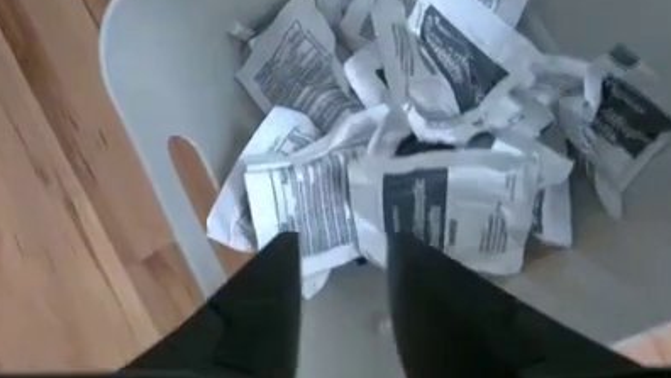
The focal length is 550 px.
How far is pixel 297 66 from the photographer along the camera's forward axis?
19.9 centimetres

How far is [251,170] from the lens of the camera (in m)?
0.167

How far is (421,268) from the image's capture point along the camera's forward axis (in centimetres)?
8.8

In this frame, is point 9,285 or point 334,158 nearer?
point 334,158

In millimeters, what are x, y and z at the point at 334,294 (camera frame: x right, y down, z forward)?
(-1, 38, 204)

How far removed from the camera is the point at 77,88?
0.238 m

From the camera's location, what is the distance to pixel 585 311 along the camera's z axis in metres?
0.149

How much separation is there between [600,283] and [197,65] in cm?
14.4

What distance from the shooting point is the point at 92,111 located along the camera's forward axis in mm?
238

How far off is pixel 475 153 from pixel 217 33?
0.099m

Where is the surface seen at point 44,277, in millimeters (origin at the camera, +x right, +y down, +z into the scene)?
(-138, 42, 252)

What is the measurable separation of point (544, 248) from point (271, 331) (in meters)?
0.150

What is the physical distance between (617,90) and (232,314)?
0.510 feet

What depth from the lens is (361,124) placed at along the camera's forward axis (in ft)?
0.591

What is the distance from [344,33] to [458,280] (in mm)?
129

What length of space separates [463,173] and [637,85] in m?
0.064

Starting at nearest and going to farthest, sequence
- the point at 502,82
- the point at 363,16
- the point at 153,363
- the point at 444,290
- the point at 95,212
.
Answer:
1. the point at 153,363
2. the point at 444,290
3. the point at 502,82
4. the point at 363,16
5. the point at 95,212

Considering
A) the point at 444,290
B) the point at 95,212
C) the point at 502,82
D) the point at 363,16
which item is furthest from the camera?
the point at 95,212

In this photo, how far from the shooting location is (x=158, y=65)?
0.544 feet

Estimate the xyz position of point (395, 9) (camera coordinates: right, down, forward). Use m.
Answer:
(0.019, -0.057, 0.172)

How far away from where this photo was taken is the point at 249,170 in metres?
0.167

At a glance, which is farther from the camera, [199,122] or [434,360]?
[199,122]

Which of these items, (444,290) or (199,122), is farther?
(199,122)
